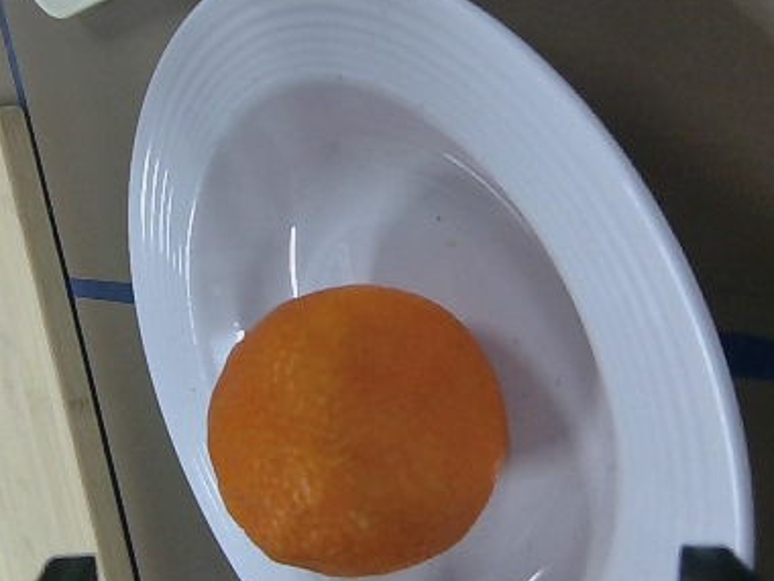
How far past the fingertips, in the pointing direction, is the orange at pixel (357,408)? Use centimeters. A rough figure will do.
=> 5 centimeters
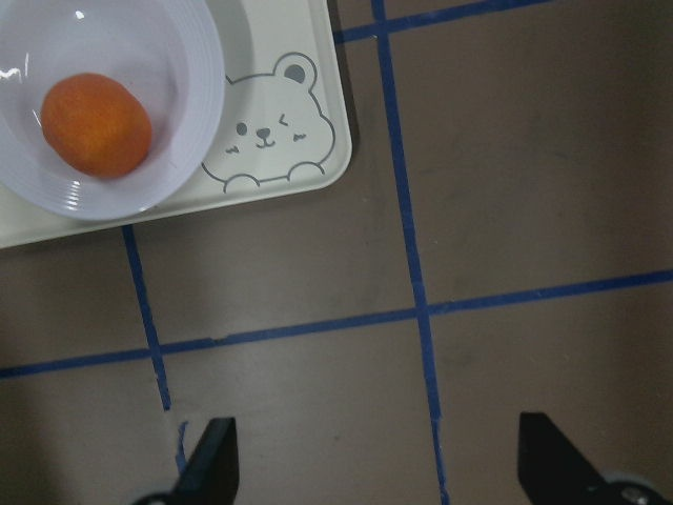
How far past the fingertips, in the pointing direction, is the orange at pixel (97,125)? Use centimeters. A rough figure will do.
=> 20 centimeters
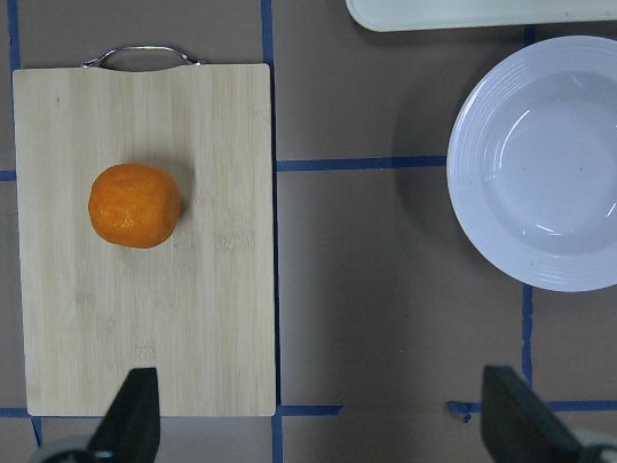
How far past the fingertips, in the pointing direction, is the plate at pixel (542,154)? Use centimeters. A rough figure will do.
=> 34 centimeters
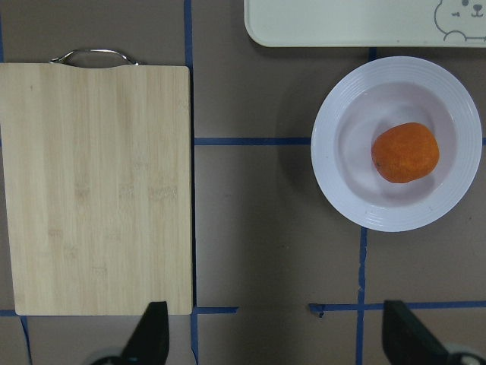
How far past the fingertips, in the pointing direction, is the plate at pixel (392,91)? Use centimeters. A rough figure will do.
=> 31 centimeters
